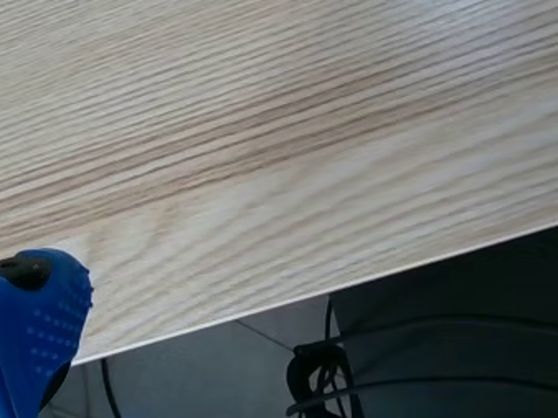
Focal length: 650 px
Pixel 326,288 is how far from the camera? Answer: Roughly 16.6 centimeters.
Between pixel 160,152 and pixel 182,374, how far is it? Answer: I'd say 71.4 centimeters.
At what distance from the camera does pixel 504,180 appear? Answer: 16.2 centimeters from the camera.
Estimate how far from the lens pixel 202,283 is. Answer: Maybe 17.1 centimeters.
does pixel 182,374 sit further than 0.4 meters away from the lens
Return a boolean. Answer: true
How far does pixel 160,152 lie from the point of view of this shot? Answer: Around 17.7 centimeters.
